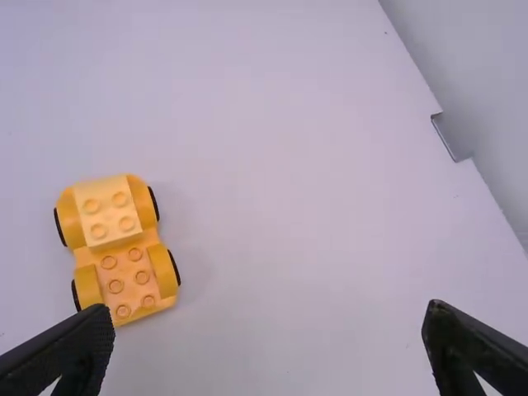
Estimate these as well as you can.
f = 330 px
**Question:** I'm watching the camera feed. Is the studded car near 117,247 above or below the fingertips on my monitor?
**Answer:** Above

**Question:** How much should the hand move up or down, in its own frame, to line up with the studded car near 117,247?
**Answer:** Down 4.3 centimetres

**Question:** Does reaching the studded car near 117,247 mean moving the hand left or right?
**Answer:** Left

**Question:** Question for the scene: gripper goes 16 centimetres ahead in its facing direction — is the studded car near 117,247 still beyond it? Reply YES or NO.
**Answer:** NO

